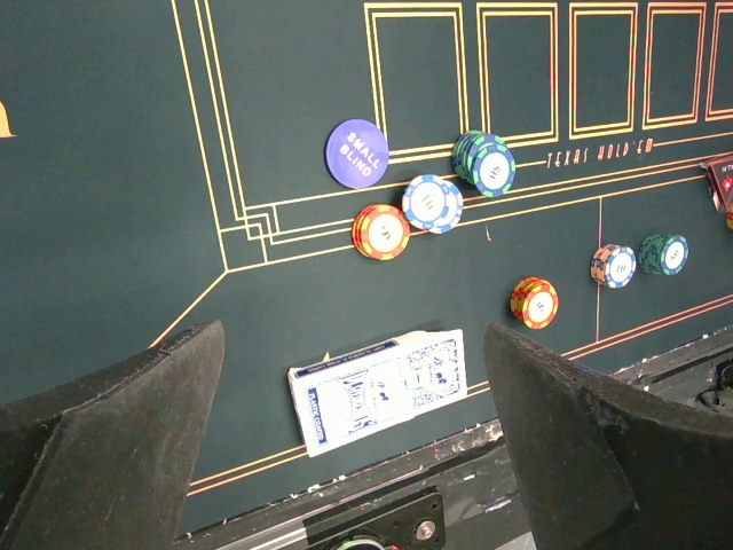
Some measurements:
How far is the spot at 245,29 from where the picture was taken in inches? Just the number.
10.9

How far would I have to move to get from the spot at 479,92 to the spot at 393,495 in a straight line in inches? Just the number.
14.0

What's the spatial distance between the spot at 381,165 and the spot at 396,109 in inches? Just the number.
1.7

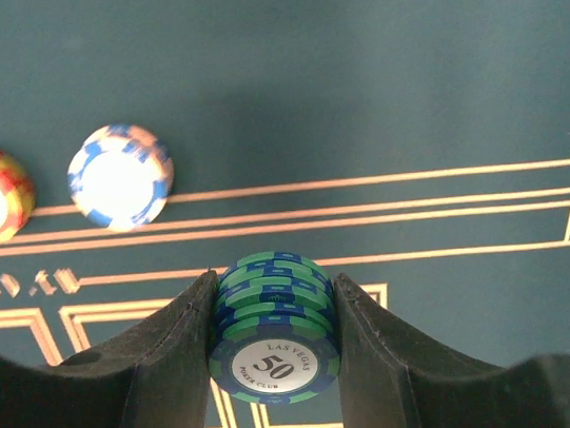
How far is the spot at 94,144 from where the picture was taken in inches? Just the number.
6.5

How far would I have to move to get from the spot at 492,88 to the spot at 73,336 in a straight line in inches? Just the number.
9.3

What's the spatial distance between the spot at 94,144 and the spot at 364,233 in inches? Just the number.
4.8

